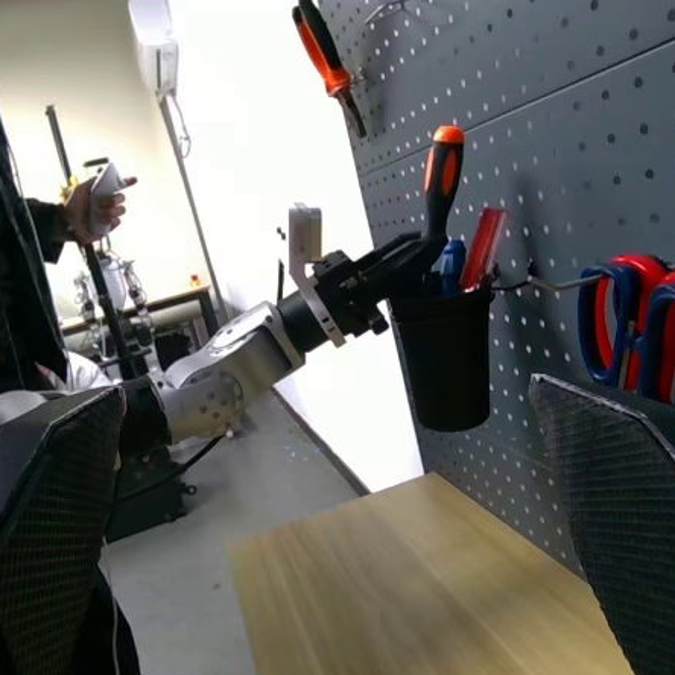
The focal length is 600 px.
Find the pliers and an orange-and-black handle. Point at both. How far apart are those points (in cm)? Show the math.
Pliers: at (318, 41), depth ≈ 63.0 cm
Orange-and-black handle: at (443, 167), depth ≈ 40.8 cm
Gap across the image ≈ 21.8 cm
Depth gap = 63.0 − 40.8 = 22.2 cm
Total distance = √(gap across the image² + depth gap²) = √(21.8² + 22.2²) = 31.1 cm
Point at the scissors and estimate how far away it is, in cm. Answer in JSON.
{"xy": [652, 303], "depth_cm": 29.9}
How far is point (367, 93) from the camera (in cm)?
63.4
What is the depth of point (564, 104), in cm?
37.0
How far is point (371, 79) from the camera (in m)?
0.612
